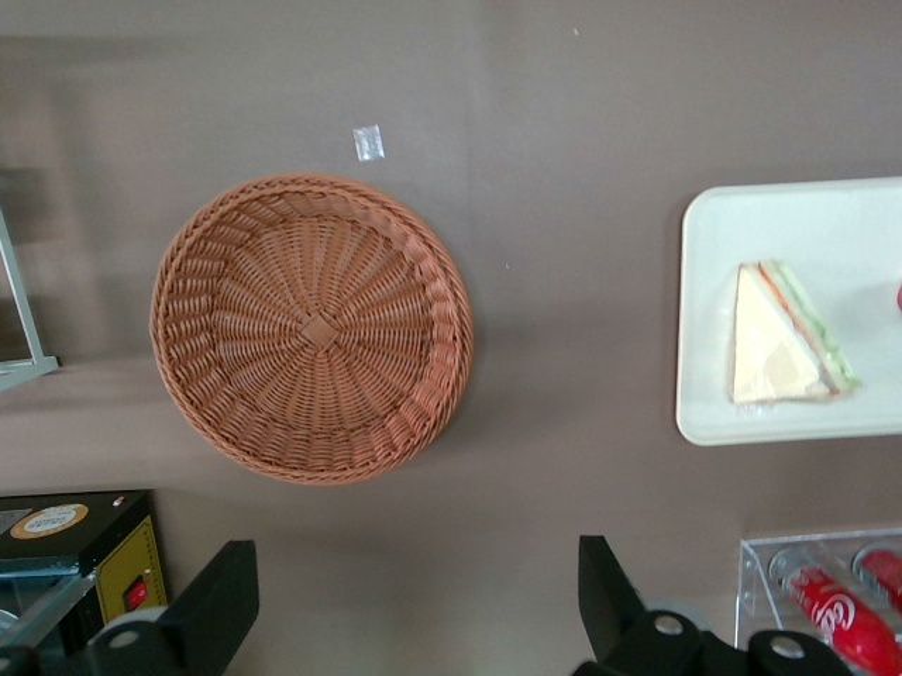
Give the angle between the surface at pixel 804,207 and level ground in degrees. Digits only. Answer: 0
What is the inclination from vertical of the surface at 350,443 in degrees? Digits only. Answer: 39
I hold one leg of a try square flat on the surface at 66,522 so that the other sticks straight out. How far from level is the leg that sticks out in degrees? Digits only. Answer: 1
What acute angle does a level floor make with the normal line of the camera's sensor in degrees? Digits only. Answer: 78
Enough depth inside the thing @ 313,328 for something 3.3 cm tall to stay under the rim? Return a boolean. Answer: True
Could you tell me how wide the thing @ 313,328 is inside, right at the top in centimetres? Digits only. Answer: 27.5
